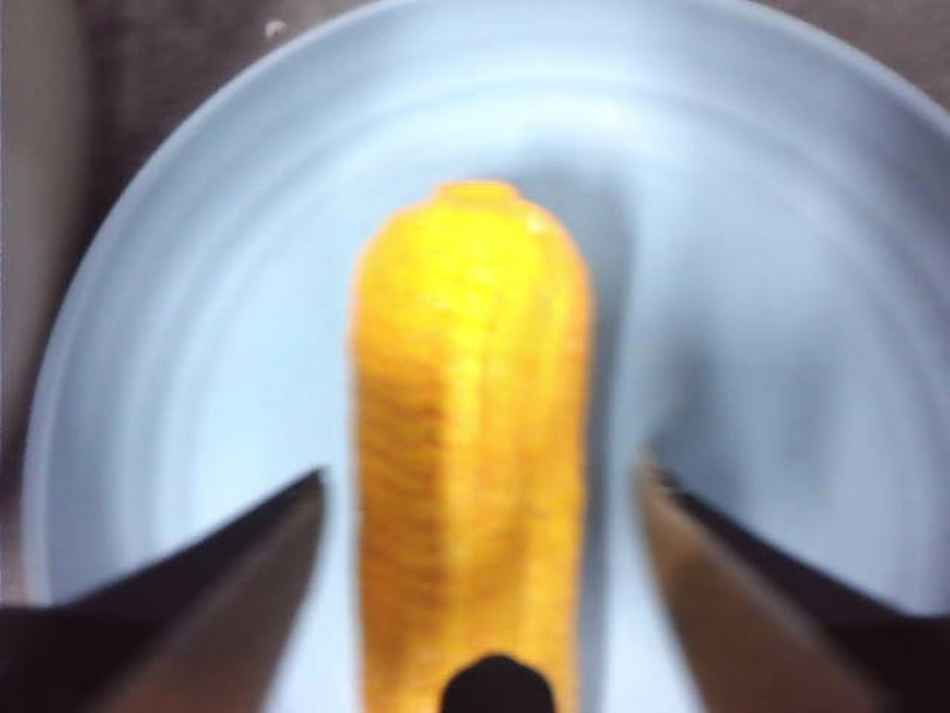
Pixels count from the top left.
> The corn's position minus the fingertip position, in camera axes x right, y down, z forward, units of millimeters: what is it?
(-3, -29, -25)
